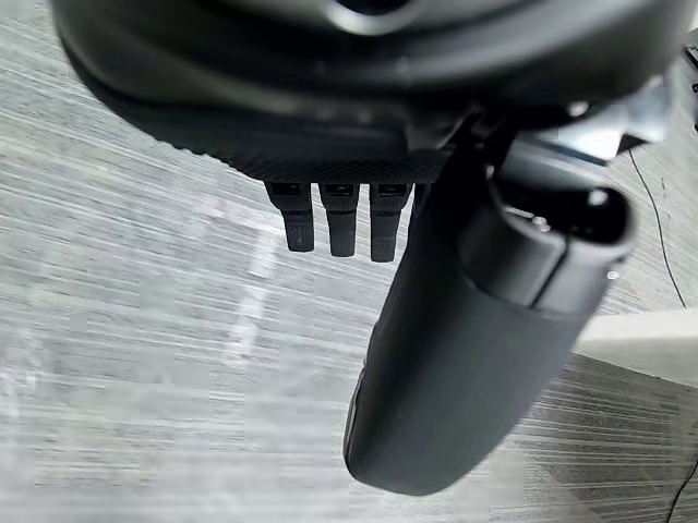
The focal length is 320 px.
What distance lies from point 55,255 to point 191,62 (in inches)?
23.55

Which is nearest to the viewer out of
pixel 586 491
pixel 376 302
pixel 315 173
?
pixel 315 173

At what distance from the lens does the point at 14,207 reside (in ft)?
1.467

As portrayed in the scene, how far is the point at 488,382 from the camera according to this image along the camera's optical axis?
59 mm

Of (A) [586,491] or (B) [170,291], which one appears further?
(A) [586,491]

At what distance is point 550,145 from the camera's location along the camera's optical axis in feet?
0.155

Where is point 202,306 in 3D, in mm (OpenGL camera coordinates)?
(-275, -53, -551)

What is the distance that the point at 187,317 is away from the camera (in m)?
0.538

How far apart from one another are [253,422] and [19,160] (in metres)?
0.526

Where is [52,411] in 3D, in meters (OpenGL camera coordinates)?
(-0.429, -0.188, -0.441)

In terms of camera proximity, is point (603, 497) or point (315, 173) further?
point (603, 497)

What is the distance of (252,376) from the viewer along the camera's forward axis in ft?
1.878

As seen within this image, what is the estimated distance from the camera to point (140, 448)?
0.481 m

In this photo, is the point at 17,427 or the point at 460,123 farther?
the point at 17,427

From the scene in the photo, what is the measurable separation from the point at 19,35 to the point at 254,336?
23.23 inches

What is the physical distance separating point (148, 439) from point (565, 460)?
40.12 inches

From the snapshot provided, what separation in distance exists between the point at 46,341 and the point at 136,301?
11.9cm

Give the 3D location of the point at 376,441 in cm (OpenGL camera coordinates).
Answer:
(0.3, -4.0, -7.7)

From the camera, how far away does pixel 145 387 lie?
1.629 ft

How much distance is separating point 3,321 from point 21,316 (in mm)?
20

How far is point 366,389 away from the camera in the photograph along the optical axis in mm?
79

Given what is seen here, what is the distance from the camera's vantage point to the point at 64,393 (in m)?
0.450

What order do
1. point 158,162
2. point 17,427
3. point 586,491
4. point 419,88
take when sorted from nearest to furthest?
1. point 419,88
2. point 17,427
3. point 158,162
4. point 586,491
